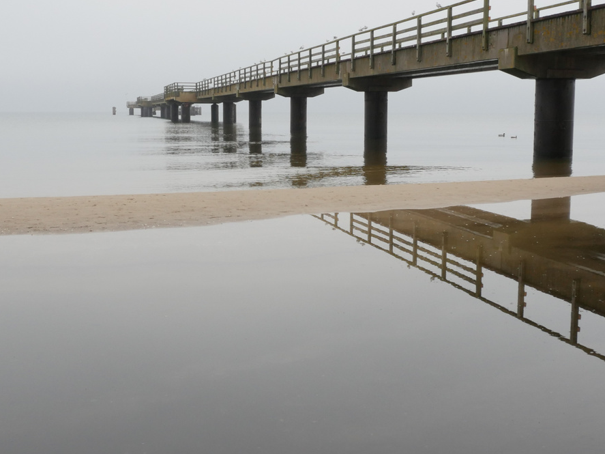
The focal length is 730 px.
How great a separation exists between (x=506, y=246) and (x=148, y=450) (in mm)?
5751

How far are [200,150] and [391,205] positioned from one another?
29.8 meters

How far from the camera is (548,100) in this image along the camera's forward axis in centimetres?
2272

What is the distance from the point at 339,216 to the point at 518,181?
5990 mm

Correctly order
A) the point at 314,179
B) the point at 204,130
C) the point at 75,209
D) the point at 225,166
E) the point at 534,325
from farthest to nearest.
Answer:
the point at 204,130
the point at 225,166
the point at 314,179
the point at 75,209
the point at 534,325

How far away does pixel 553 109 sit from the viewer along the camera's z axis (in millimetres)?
22918

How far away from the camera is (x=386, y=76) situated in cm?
3277

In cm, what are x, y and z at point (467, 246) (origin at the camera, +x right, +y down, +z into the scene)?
(184, 21, 820)

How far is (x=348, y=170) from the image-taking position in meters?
26.9

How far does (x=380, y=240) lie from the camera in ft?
28.3

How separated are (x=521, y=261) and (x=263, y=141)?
151 ft

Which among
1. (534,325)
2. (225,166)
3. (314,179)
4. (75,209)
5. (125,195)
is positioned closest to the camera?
(534,325)

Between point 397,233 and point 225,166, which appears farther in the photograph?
point 225,166

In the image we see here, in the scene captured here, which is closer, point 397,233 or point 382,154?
point 397,233

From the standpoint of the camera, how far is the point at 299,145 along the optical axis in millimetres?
44489

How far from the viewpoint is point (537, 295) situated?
601cm

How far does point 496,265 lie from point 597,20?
38.7ft

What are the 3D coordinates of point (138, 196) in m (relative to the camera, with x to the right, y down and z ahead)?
(-2.95, -0.55, 13.17)

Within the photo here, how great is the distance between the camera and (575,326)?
203 inches

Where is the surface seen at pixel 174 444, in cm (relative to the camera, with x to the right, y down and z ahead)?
(-58, 98, 335)

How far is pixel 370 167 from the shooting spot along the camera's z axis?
2805 centimetres

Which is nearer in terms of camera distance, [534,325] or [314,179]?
[534,325]

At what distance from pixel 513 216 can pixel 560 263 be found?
11.3ft
